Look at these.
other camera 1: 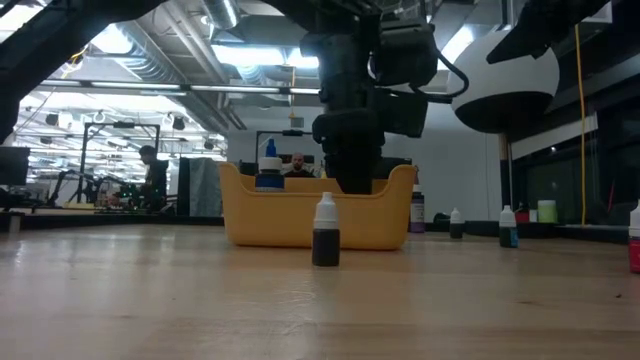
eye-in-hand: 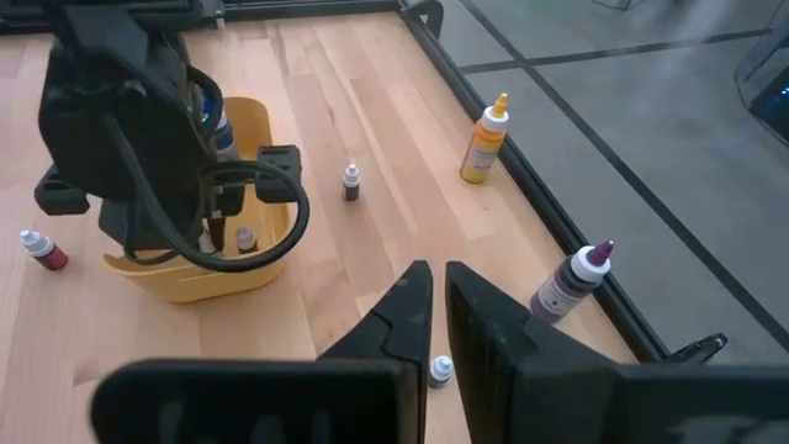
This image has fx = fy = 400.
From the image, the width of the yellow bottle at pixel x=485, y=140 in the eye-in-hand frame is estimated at 1.4 inches.
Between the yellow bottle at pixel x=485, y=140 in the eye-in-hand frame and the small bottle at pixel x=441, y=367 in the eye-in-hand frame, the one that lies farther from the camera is the yellow bottle.
